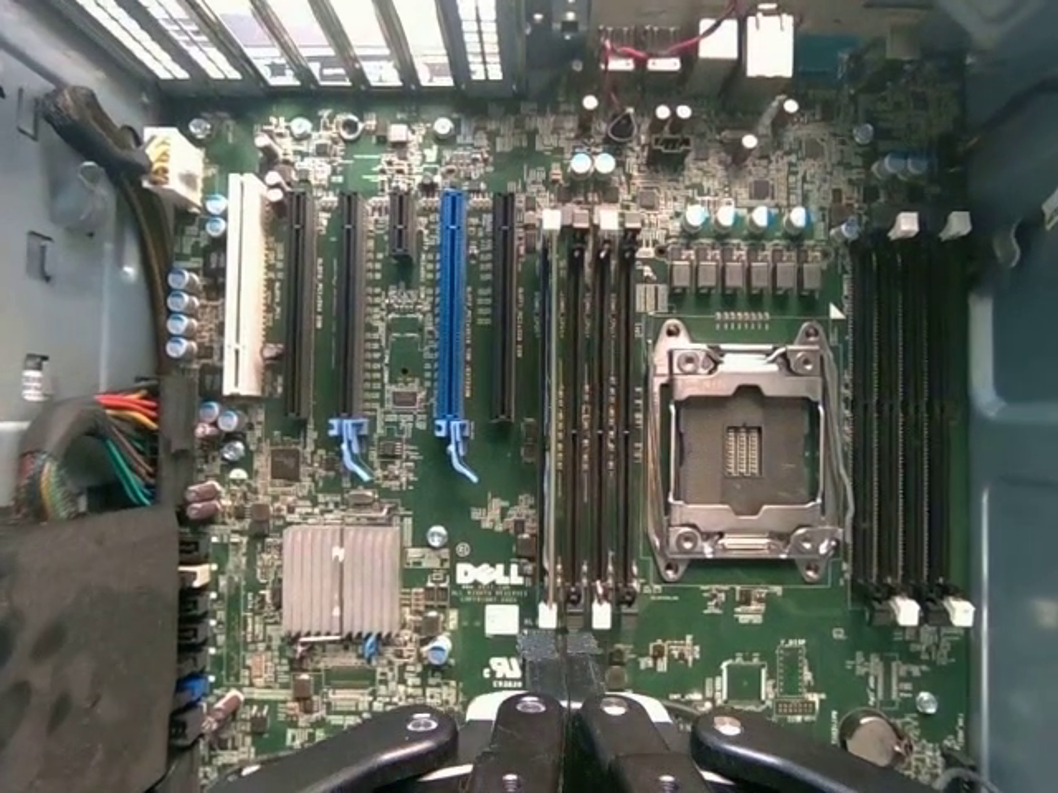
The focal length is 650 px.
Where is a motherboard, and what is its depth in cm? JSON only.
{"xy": [592, 367], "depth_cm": 26.0}
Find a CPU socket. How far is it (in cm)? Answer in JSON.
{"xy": [736, 430], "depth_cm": 25.9}
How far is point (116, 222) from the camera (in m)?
0.24
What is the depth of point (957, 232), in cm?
24.5
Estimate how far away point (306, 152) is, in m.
0.27
